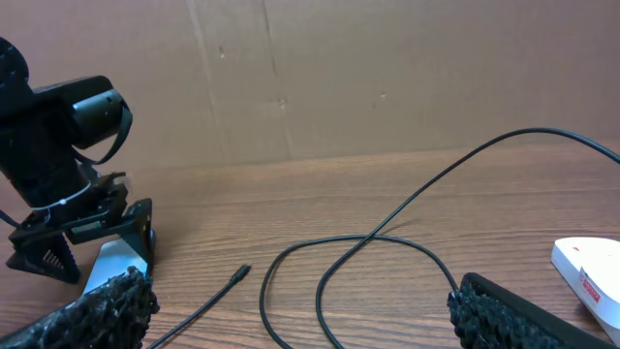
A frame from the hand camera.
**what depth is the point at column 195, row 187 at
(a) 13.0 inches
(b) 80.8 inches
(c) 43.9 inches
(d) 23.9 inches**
(d) 23.9 inches

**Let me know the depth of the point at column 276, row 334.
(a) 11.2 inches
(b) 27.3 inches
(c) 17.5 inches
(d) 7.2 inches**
(a) 11.2 inches

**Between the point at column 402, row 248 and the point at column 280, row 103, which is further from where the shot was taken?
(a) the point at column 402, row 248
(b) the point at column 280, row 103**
(b) the point at column 280, row 103

